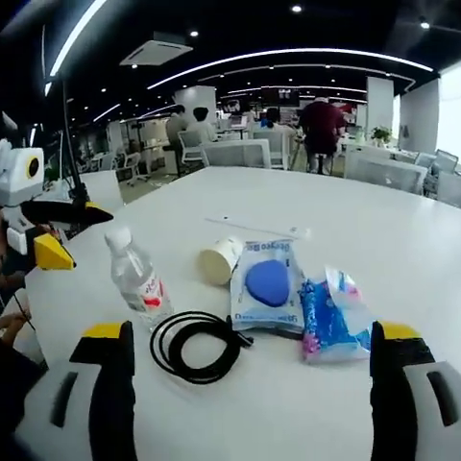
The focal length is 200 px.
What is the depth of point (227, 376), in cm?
22.1
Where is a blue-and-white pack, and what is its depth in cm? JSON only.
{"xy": [251, 312], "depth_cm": 29.3}
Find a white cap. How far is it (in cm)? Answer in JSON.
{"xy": [118, 239], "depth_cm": 20.3}
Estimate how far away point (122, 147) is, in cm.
443.0
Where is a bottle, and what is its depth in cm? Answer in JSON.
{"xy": [135, 278], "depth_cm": 21.9}
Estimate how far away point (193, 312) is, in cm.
27.9
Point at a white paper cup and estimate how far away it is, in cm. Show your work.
Location: (218, 259)
Edge pixels: (202, 250), (235, 265)
Span in the image = sqrt((235 - 202)^2 + (265 - 250)^2) = 36 px
Real span: about 6.4 cm
Depth = focal length * real span / span in the image = 200 * 6.4 / 36 = 35.6 cm
